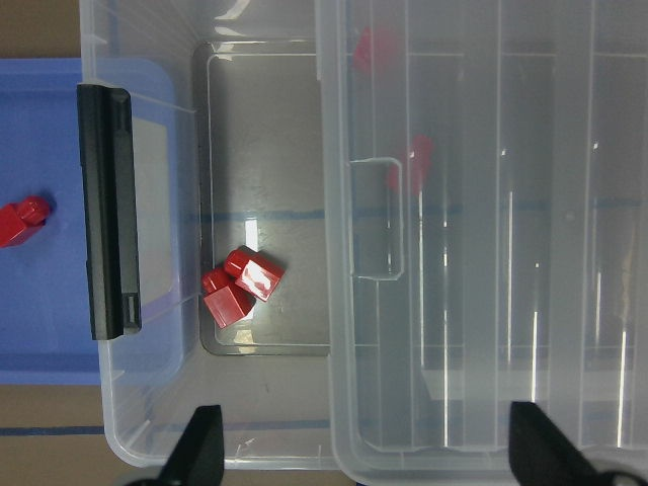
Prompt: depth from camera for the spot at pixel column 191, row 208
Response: 48.5 cm

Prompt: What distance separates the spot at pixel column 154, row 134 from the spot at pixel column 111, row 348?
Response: 17.6 cm

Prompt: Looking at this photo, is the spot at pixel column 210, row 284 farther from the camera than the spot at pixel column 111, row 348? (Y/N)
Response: Y

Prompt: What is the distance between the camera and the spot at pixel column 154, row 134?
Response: 39.1 cm

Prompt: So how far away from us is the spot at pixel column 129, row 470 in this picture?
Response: 53.4 cm

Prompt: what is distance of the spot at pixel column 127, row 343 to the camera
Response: 35.9 cm

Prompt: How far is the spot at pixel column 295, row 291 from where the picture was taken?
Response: 50.4 cm

